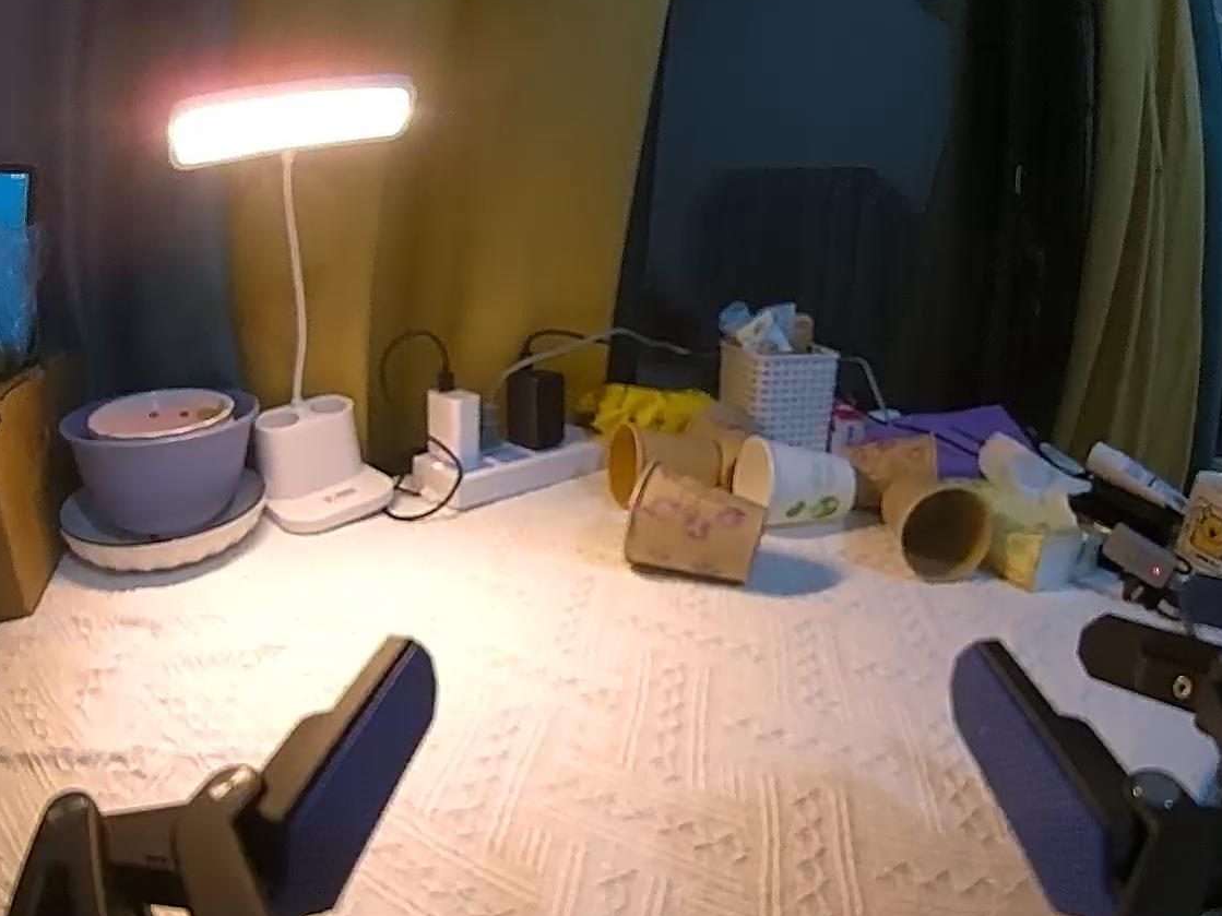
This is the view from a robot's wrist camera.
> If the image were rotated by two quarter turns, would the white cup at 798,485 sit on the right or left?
left
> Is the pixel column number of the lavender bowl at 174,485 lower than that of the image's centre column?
yes
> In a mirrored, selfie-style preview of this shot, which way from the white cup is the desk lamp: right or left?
right
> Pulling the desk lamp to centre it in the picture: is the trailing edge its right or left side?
left
